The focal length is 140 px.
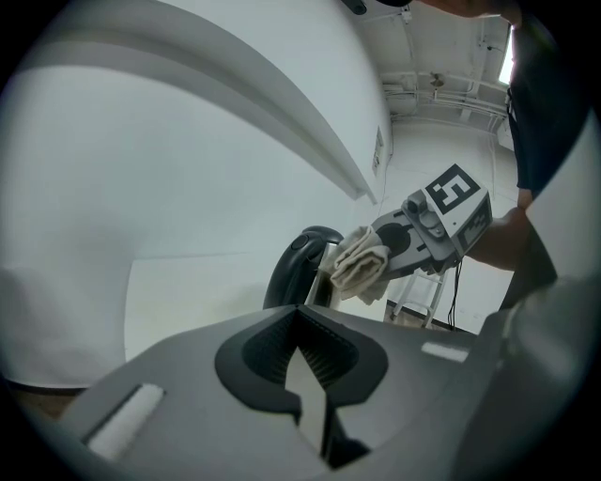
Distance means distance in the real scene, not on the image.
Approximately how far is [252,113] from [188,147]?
28.2 centimetres

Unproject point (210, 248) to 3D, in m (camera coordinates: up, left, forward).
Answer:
(-0.041, 0.349, 0.495)

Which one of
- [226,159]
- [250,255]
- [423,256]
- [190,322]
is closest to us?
[423,256]

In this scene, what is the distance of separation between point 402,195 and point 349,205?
3.447ft

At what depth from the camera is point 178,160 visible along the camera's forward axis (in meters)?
0.32

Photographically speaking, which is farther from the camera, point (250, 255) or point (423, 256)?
point (250, 255)

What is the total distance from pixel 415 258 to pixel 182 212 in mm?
590

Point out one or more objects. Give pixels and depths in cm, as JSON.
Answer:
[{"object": "kettle", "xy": [295, 265], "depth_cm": 18.3}, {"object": "cloth", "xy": [362, 263], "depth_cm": 15.0}]

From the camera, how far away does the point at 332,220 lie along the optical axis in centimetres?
122.1

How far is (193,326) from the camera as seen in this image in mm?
200

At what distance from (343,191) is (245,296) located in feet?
3.85

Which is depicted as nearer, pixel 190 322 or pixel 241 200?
pixel 190 322

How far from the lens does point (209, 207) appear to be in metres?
0.45

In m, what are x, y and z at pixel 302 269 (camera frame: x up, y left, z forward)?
(-0.043, -0.003, 0.193)

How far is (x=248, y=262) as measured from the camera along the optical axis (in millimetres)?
553

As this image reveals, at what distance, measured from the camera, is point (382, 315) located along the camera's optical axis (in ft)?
1.26

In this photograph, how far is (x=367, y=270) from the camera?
153mm

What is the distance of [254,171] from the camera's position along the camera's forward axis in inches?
21.03
